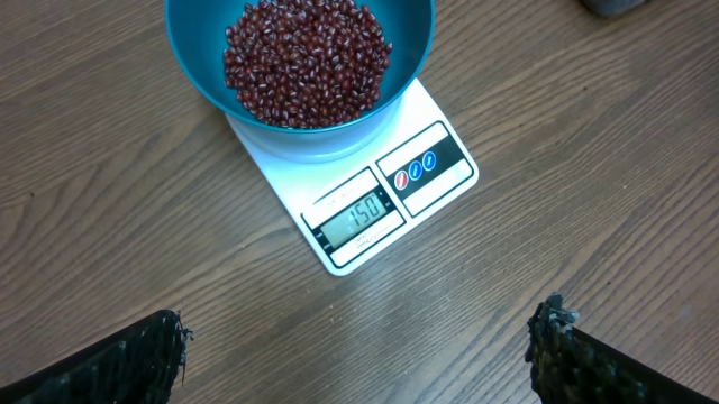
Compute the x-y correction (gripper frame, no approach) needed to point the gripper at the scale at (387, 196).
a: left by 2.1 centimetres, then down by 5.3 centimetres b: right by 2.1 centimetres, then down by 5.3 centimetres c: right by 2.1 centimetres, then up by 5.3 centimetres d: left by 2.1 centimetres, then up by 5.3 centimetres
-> b
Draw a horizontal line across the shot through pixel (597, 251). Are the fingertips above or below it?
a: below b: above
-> a
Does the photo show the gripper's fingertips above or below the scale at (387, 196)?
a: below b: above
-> a
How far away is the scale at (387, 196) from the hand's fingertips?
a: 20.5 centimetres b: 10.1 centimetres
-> a
